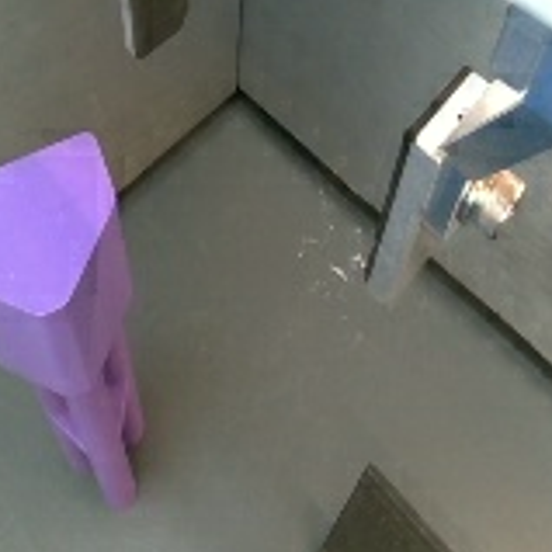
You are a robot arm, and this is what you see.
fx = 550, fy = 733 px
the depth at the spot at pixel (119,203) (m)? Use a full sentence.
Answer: From where the picture was taken, the spot at pixel (119,203) is about 0.361 m away.
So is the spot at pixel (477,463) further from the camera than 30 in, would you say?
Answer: No.
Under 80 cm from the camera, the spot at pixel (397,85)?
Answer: Yes.
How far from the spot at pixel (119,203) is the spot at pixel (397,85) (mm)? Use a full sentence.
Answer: The spot at pixel (397,85) and the spot at pixel (119,203) are 192 mm apart.
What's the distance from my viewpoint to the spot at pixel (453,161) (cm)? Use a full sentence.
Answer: From the viewpoint of this photo, the spot at pixel (453,161) is 11.1 cm away.
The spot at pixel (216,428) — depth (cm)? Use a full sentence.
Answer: The spot at pixel (216,428) has a depth from the camera of 29.7 cm.
